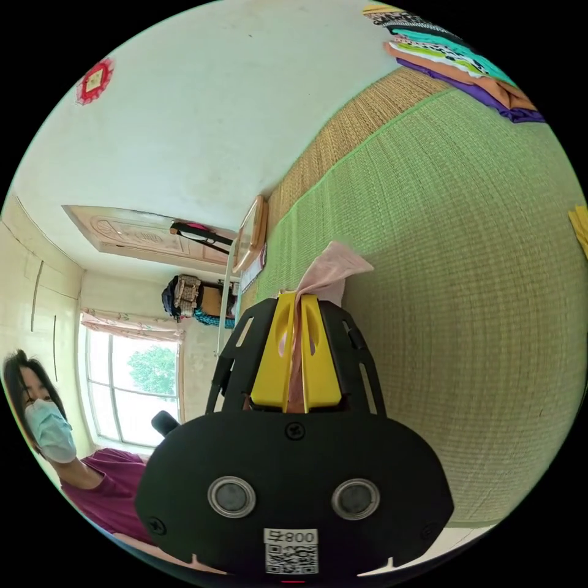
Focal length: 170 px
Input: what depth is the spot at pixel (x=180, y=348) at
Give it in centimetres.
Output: Roughly 267.2 centimetres from the viewpoint.
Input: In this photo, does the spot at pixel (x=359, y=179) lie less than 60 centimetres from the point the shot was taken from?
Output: yep
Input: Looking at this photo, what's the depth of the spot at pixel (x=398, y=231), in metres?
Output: The spot at pixel (x=398, y=231) sits about 0.259 metres away.
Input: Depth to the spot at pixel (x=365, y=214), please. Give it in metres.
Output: 0.327 metres from the camera.
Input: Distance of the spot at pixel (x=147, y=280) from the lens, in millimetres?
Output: The depth is 2436 millimetres.
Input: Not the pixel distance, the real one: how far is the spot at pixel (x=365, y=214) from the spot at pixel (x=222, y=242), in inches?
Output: Estimated: 49.3 inches.
